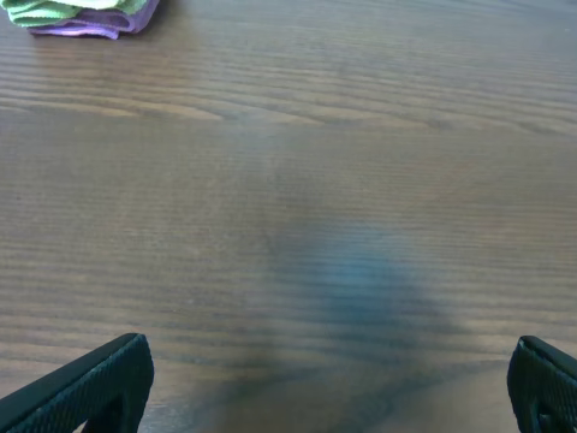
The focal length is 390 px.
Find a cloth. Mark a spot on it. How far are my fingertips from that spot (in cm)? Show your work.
Where the fingertips would meet: at (324, 355), depth ≈ 9.5 cm
Cloth: at (106, 23), depth ≈ 32.3 cm
Ahead = object depth − fingertip depth = 32.3 − 9.5 = 22.8 cm
Right of the fingertips ≈ -18.4 cm
Down from the fingertips ≈ -19.5 cm
Distance = √(ahead² + right² + down²) = √(22.8² + (-18.4)² + (-19.5)²) = 35.2 cm
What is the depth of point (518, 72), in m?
0.373
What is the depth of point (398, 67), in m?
0.357
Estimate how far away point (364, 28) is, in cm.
39.1
